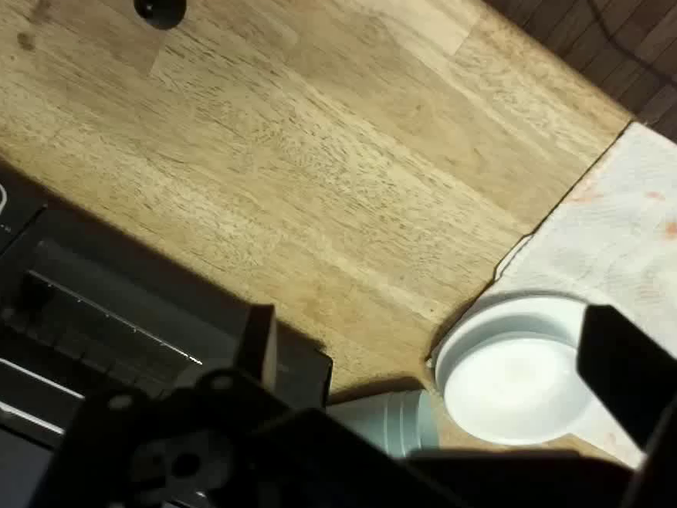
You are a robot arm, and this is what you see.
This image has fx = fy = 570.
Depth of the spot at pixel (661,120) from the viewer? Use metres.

1.393m.

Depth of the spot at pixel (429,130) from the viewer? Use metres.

0.438m.

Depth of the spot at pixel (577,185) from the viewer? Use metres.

0.452m.

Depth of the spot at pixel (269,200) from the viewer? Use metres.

0.479m.

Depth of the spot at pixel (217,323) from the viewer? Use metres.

0.492m.

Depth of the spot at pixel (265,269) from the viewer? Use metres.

0.517m.

